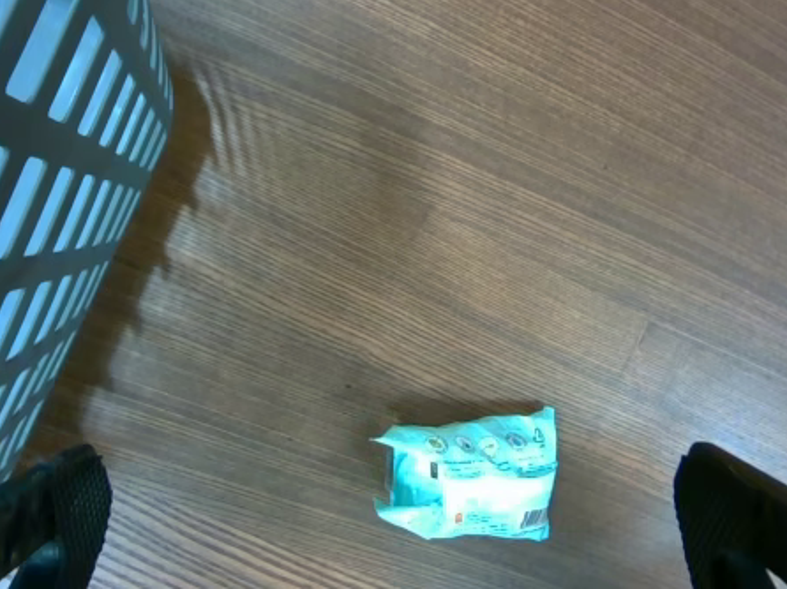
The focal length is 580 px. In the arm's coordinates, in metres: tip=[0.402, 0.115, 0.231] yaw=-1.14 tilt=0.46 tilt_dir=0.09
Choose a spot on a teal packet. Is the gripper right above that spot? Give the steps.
Teal packet: pixel (470, 471)
Where the gripper would land: (326, 320)
Offset right in the image: about 0.078 m
Offset up in the image: about -0.081 m
Image right, in the arm's axes = (cos(yaw), sin(yaw)) = (cos(-1.14), sin(-1.14)) = (0.418, -0.909)
Image up, in the arm's axes = (-sin(yaw), cos(yaw)) = (0.909, 0.418)
Move = offset right * image right + offset up * image up = 0.078 * (0.418, -0.909) + (-0.081) * (0.909, 0.418) = (-0.041, -0.105) m
New position = tip + move = (0.402, 0.115) + (-0.041, -0.105) = (0.361, 0.010) m
Distance to move = sqrt((-0.041)^2 + (-0.105)^2) = 0.113 m
Lined up (within 0.02 m)? 0.113 >= 0.02, so no
